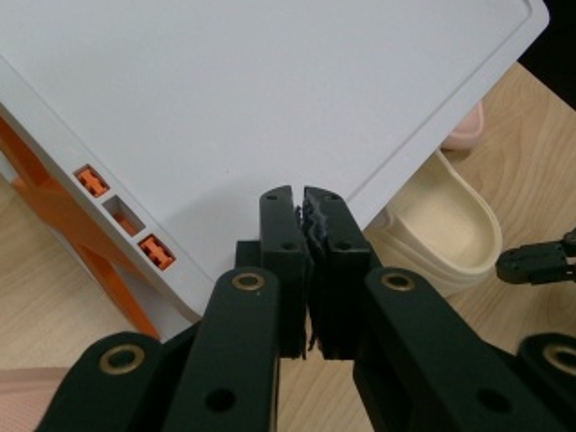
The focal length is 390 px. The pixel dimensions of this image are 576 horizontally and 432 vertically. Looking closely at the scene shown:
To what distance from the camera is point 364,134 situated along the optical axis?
0.143m

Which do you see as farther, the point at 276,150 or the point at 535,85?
the point at 535,85

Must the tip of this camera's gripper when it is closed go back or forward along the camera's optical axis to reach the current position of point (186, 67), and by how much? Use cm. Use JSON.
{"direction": "forward", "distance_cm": 2.1}

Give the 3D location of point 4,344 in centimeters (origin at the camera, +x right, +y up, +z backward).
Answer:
(-16.9, -7.7, -21.9)

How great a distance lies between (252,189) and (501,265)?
22.7 centimetres

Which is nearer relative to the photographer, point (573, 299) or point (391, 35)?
point (391, 35)

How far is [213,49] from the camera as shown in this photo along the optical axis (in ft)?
0.457

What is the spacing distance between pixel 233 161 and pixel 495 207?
0.341m

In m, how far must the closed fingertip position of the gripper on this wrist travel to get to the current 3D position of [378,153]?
0.048

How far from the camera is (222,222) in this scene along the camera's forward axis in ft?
0.372

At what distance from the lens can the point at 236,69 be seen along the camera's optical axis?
0.139 metres

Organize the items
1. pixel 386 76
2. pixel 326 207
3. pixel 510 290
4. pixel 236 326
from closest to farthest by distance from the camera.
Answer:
1. pixel 236 326
2. pixel 326 207
3. pixel 386 76
4. pixel 510 290

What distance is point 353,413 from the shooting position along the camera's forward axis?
0.267 m

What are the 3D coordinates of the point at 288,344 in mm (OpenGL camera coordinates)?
(0, -27, -82)

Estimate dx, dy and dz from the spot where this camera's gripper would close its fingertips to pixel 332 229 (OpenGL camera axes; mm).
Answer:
(8, -1, 27)

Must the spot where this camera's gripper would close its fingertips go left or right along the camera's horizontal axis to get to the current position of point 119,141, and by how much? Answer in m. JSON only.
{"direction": "left", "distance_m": 0.052}

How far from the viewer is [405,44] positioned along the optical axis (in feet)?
0.560

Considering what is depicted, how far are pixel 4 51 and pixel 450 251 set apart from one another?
0.284 m

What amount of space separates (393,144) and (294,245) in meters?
0.080

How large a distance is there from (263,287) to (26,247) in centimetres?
24.3

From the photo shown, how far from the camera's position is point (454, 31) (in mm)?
185

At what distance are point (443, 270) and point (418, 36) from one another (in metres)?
0.160

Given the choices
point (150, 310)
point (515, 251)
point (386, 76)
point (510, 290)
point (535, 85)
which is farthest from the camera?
point (535, 85)

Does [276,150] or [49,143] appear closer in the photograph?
[49,143]

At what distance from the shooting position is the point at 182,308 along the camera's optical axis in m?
0.100

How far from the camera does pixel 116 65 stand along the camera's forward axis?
0.124 m

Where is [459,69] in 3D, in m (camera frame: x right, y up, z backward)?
(0.074, 0.064, -0.174)
